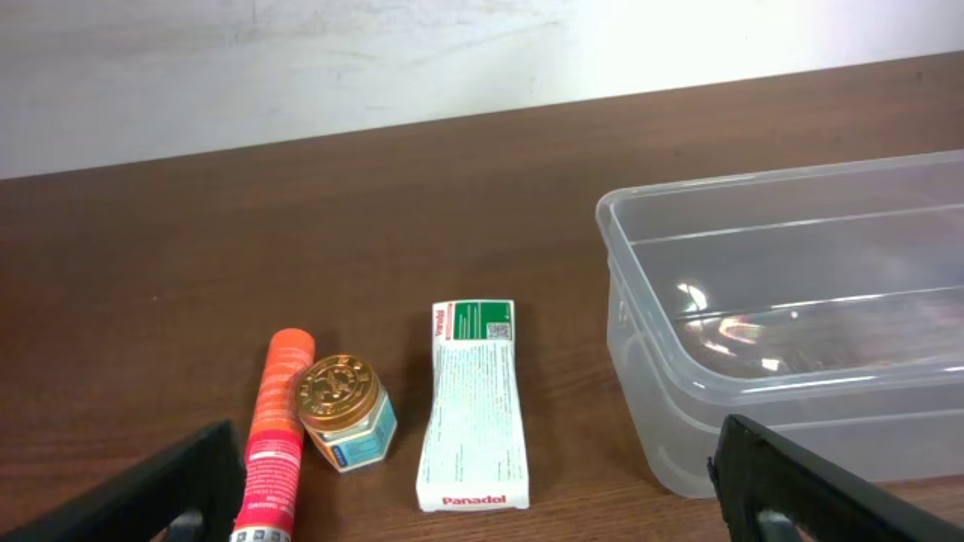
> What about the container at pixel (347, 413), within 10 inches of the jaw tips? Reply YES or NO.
YES
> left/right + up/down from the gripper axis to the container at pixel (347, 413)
2.5 inches to the left, 3.5 inches down
